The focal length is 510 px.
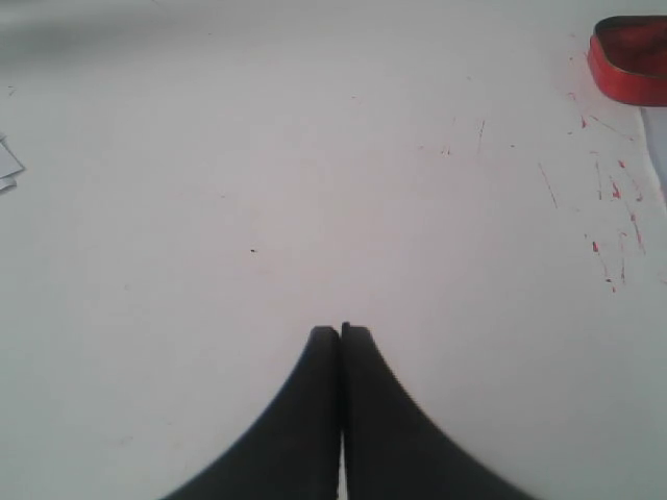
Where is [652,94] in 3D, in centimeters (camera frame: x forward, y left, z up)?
(38.8, -24.1, 9.9)

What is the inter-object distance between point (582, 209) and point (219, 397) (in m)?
0.245

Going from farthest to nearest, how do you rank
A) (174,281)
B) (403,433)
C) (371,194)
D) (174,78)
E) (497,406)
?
(174,78)
(371,194)
(174,281)
(497,406)
(403,433)

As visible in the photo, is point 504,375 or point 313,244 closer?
point 504,375

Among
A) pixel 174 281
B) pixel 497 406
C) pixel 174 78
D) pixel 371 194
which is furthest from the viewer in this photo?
pixel 174 78

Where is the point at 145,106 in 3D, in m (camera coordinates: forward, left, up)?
(0.438, 0.158, 0.102)

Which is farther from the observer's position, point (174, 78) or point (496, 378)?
point (174, 78)

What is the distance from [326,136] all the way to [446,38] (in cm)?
18.1

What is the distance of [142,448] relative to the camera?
0.780 ft

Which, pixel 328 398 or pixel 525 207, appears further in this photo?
pixel 525 207

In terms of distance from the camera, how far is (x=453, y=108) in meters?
0.414

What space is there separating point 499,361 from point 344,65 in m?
0.311

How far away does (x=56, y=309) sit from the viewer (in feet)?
0.972

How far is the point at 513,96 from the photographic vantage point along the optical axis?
42.0cm

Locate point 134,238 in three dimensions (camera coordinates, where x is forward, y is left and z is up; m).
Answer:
(0.334, 0.127, -0.007)

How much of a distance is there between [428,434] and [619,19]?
47.8 cm

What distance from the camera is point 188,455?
23.4cm

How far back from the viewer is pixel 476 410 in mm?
238

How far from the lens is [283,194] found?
356mm

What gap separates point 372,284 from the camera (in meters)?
0.295

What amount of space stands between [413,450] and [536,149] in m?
0.343

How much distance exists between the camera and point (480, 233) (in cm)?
31.9

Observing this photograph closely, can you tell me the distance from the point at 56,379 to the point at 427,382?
187mm
